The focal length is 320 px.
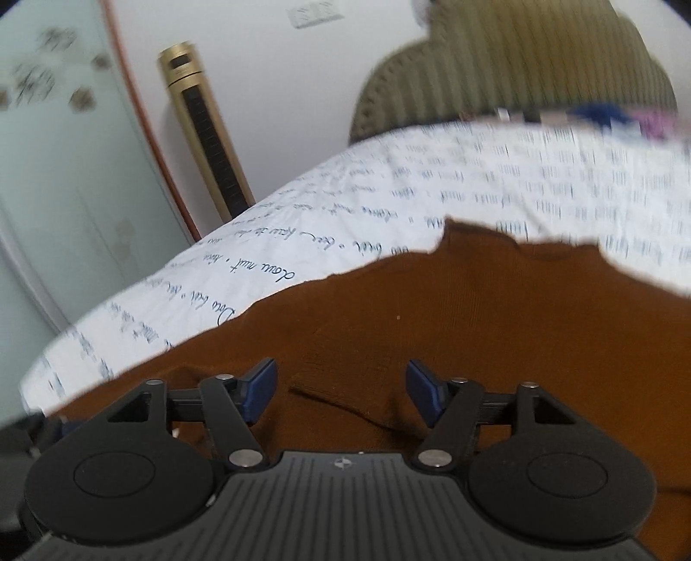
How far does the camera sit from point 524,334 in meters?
0.197

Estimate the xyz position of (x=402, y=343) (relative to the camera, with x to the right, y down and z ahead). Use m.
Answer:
(0.043, 0.039, 0.225)

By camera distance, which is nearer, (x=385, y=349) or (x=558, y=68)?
(x=385, y=349)

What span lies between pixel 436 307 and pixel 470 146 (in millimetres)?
420

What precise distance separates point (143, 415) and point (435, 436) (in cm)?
7.9

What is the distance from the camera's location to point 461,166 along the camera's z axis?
0.457m

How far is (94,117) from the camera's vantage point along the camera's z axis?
2.244 feet

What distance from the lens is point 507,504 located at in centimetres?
4.0

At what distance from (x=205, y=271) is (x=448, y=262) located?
11.29 inches

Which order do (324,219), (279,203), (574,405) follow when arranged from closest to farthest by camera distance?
(574,405) < (324,219) < (279,203)

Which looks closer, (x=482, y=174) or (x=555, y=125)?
(x=482, y=174)

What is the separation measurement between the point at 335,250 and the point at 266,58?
1.003m

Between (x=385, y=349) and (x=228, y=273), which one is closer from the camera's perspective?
(x=385, y=349)

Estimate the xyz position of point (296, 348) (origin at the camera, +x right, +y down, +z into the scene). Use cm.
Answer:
(-3.5, 4.8, 24.9)

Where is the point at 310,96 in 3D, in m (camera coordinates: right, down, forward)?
(-0.115, -0.699, 1.019)

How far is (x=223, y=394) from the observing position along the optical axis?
3.31 inches

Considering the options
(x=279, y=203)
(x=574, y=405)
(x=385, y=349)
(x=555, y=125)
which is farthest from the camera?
(x=555, y=125)

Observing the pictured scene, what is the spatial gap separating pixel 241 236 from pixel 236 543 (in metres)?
0.435

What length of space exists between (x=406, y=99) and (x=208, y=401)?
1.202 metres

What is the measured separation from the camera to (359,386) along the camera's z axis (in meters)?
0.202

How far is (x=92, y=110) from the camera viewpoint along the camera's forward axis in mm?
669

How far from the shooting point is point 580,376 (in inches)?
6.13

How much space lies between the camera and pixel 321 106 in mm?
1046
